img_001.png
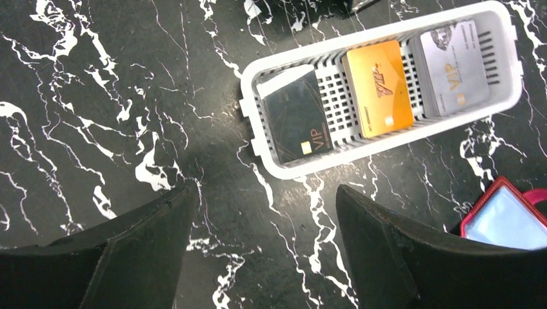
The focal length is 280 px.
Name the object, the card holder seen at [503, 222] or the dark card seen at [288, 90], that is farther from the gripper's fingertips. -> the card holder
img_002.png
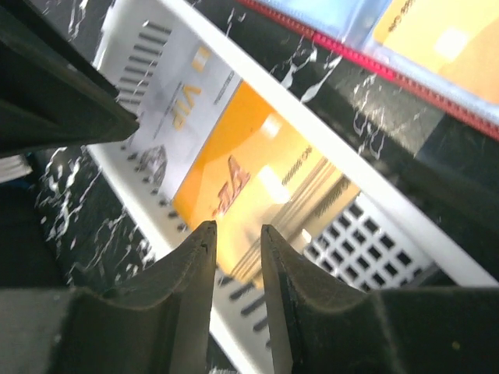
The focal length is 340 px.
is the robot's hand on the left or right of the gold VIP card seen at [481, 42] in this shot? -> left
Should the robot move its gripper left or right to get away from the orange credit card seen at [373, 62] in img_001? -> left
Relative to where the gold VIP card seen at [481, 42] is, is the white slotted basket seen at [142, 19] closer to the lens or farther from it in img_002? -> farther
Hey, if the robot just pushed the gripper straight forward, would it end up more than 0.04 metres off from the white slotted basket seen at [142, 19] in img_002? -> yes
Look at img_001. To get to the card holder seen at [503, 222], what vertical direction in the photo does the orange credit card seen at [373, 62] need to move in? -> down
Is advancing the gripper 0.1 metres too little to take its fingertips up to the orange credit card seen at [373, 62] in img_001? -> yes
